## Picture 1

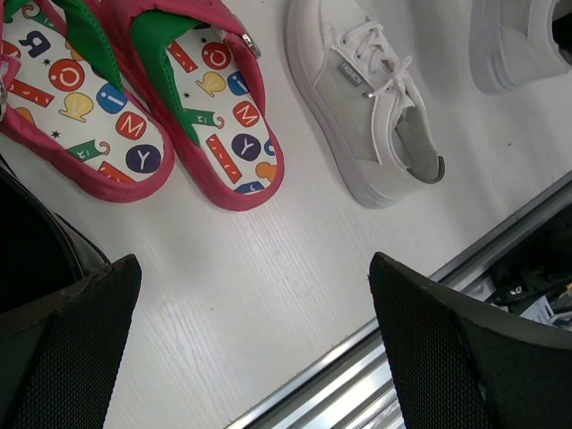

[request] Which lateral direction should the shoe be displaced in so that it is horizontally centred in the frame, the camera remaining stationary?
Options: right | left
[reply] right
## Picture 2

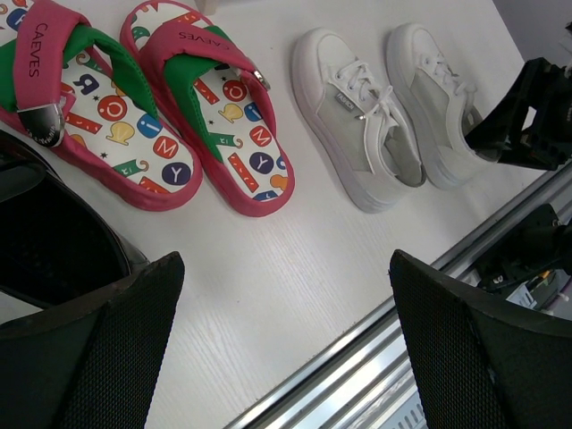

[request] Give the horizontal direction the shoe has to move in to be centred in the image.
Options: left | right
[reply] right
